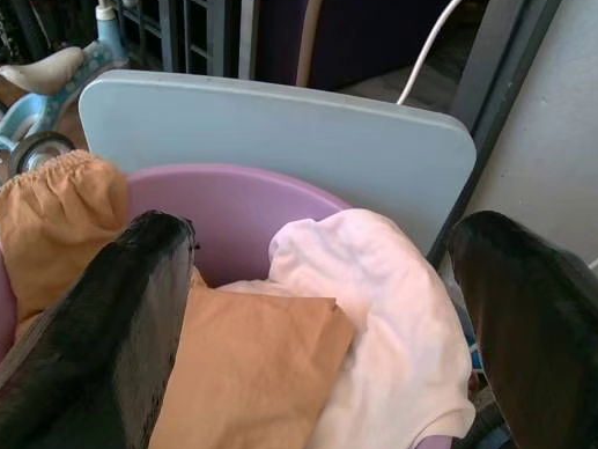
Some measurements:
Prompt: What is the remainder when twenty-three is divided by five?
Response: The remainder is three

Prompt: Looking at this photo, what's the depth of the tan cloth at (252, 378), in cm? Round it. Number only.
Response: 31

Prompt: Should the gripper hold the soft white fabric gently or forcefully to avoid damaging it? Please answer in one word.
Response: Gently

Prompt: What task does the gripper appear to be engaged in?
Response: The gripper appears to be picking up or placing fabric items at a purple container.

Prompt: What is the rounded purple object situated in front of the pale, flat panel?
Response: A plastic tub or basin

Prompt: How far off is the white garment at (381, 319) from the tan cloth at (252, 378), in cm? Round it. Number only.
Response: 10

